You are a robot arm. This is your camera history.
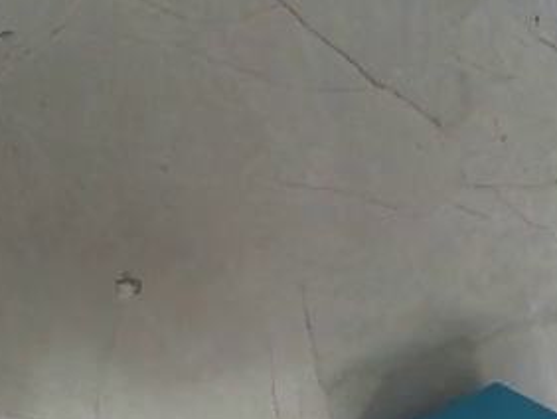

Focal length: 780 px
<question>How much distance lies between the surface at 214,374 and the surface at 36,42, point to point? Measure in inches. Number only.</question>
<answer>2.5</answer>
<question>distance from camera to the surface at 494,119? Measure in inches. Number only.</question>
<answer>5.9</answer>
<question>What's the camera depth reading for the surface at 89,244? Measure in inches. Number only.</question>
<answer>4.9</answer>
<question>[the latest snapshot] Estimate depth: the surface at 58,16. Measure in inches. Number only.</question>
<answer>4.7</answer>
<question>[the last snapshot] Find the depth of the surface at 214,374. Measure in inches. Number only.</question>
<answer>5.3</answer>
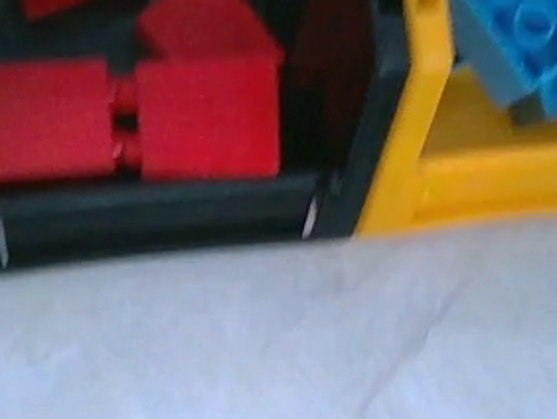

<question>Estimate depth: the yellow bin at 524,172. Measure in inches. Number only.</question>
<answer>9.8</answer>
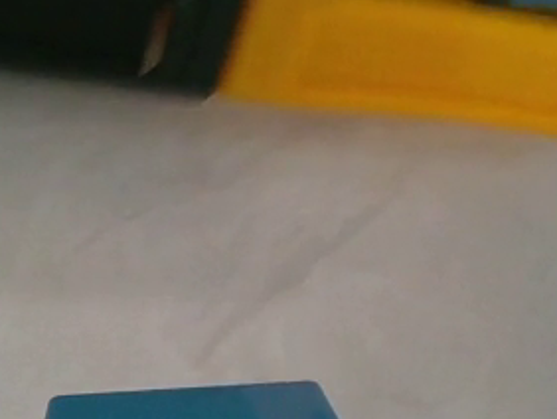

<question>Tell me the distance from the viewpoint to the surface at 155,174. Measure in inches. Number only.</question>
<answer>7.7</answer>
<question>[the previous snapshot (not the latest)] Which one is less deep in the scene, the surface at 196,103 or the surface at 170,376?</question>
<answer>surface at 196,103</answer>
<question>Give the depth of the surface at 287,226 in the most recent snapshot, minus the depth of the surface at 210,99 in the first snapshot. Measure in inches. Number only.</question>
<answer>3.1</answer>
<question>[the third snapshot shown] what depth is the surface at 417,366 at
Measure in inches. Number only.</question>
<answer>8.7</answer>
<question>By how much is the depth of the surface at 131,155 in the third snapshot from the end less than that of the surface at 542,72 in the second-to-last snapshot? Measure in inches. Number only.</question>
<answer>4.7</answer>
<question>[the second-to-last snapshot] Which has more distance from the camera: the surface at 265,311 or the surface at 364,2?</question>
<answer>surface at 265,311</answer>
